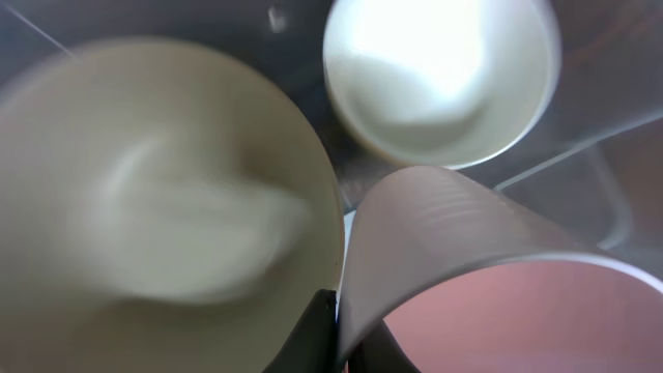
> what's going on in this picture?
a blurry close-up of a few bowls or cups on a dark surface, with dark gripper tips at the bottom by the rim of a pink one.
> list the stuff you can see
pink bowl, beige bowl, white cup or bowl, dark gripper tips, dark surface
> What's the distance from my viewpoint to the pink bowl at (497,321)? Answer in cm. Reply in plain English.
Relative to the camera, the pink bowl at (497,321) sits at a depth of 12.0 centimeters.
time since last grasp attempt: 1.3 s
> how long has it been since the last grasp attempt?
1.3 s
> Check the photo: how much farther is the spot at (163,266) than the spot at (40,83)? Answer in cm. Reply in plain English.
Behind the spot at (40,83), at a greater camera distance, sits the spot at (163,266), by 6.0 centimeters.
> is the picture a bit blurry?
yes, quite blurry
